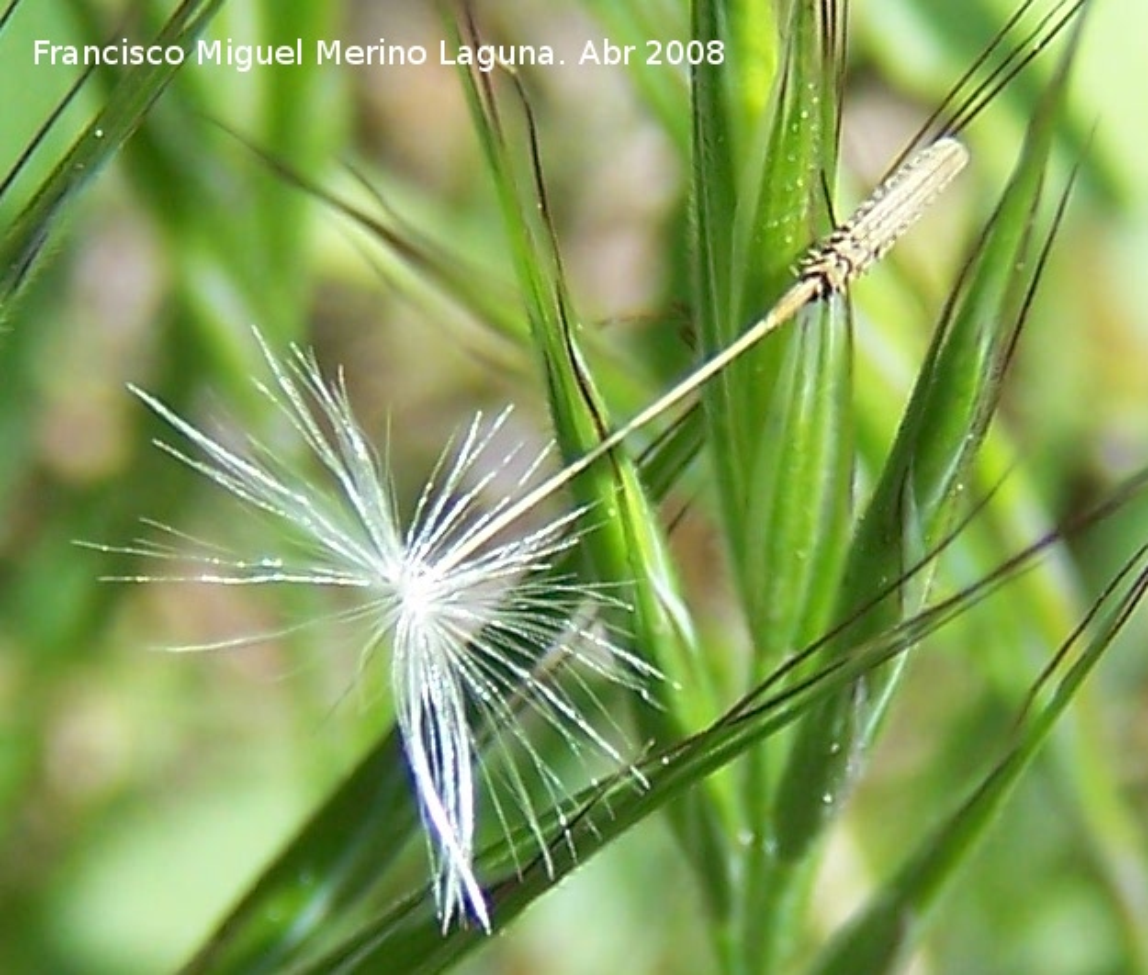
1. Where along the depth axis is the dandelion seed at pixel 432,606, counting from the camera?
Along the camera's viewing axis, the dandelion seed at pixel 432,606 is 0.053 meters out.
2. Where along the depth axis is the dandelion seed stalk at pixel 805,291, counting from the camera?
Along the camera's viewing axis, the dandelion seed stalk at pixel 805,291 is 0.051 meters out.
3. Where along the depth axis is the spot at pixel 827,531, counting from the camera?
Along the camera's viewing axis, the spot at pixel 827,531 is 0.054 meters out.
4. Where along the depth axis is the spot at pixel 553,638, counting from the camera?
Along the camera's viewing axis, the spot at pixel 553,638 is 0.052 meters out.
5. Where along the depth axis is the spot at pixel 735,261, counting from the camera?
Along the camera's viewing axis, the spot at pixel 735,261 is 0.052 meters out.
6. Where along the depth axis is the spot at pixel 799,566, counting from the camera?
Along the camera's viewing axis, the spot at pixel 799,566 is 0.054 meters out.
